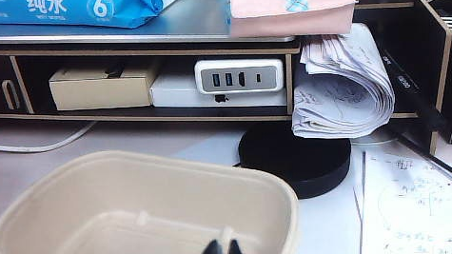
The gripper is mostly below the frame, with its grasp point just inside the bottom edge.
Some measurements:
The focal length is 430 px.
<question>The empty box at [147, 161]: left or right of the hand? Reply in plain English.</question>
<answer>To bring the tool in line with the empty box at [147, 161], nudge it left.</answer>
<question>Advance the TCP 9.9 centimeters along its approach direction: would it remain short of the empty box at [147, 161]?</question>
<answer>Yes.</answer>
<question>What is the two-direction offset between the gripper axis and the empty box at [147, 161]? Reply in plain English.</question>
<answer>The in-plane displacement from the gripper axis to the empty box at [147, 161] amounts to 8.5 centimeters left and 14.4 centimeters down.</answer>
